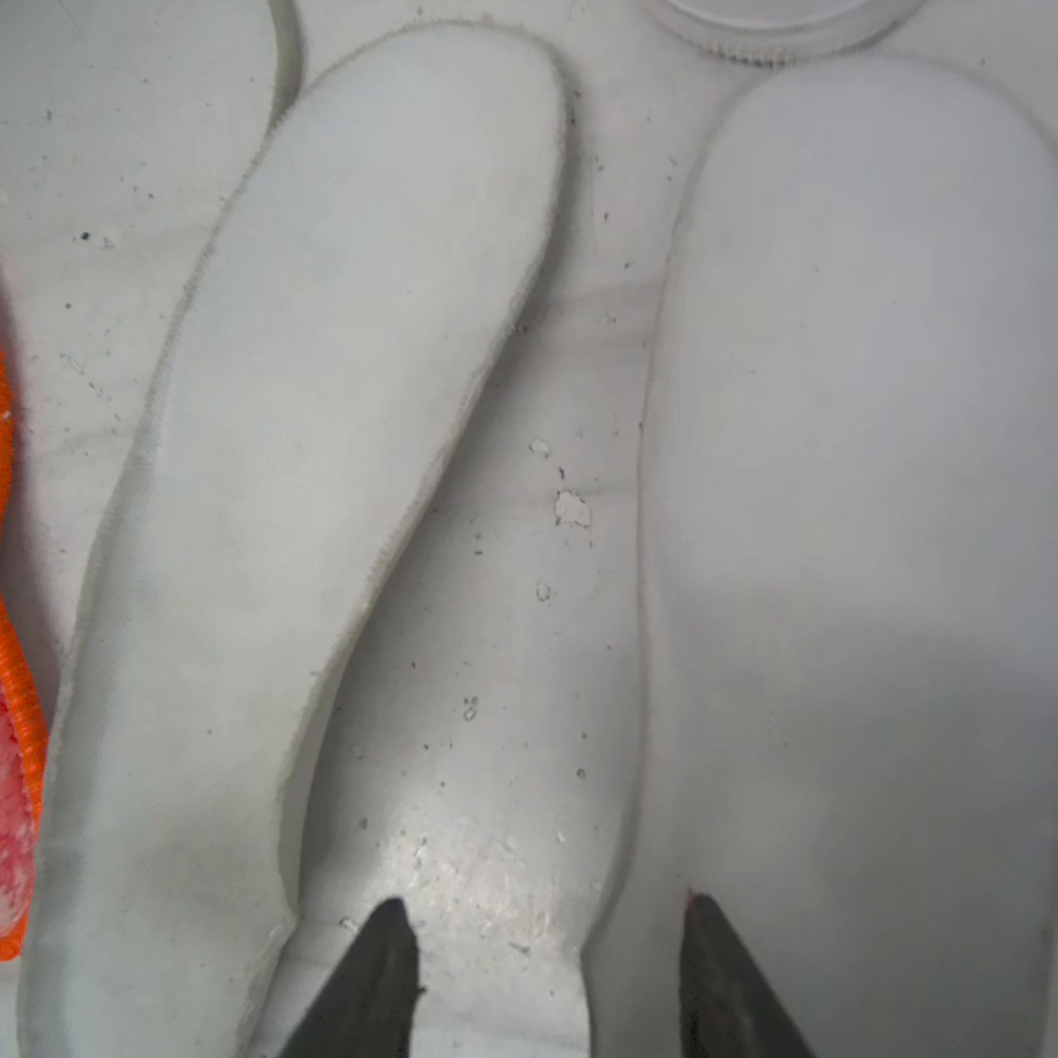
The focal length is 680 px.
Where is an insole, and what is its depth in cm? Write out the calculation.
Pixel: (367, 271)
Endpoints: (103, 520), (365, 617)
Span in pixels = √((365 − 103)² + (617 − 520)²) = 279 px
Physical span ≈ 6.7 cm
Distance from the camera = focal length × physical span / span in pixels = 680 × 6.7 / 279 = 16.3 cm
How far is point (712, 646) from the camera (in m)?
0.126
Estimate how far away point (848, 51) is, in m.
0.148
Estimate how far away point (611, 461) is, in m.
0.152
